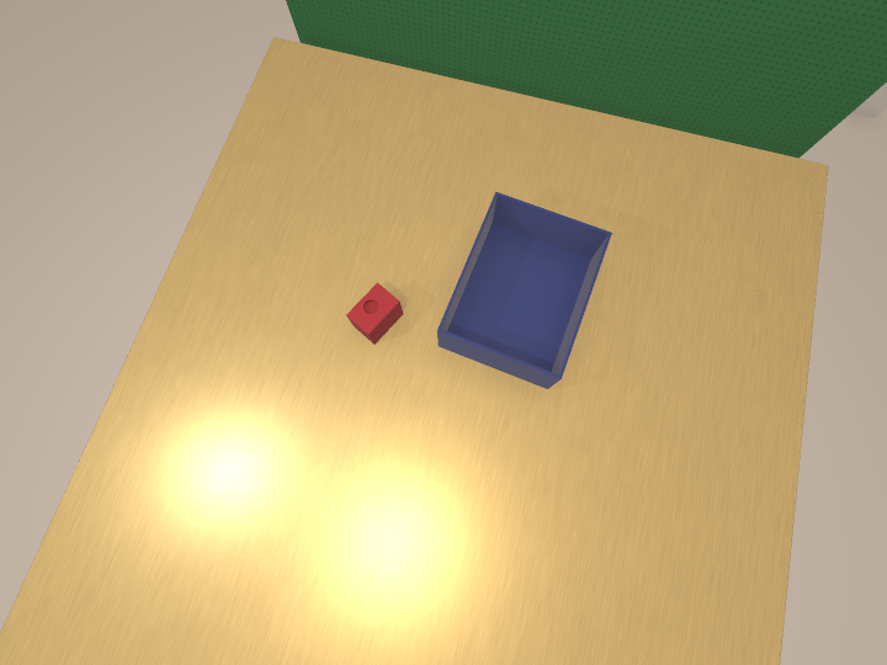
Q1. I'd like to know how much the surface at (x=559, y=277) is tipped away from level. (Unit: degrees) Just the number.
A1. 0

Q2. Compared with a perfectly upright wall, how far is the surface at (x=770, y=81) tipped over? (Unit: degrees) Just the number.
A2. 0

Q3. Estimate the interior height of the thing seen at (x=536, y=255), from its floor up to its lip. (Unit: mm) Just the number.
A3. 81

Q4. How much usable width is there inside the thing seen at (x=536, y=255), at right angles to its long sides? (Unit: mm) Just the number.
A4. 154

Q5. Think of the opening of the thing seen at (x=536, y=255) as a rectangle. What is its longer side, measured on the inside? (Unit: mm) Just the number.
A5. 200

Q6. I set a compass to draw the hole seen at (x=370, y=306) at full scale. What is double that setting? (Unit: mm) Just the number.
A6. 20

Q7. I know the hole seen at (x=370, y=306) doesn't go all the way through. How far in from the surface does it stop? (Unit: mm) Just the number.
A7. 7

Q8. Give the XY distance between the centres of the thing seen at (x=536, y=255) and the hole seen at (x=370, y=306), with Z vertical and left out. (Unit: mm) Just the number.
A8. 203

